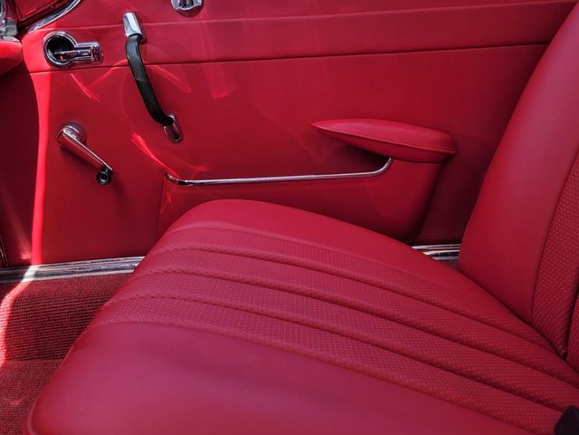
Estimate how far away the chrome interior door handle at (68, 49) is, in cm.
75.3
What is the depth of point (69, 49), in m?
0.741
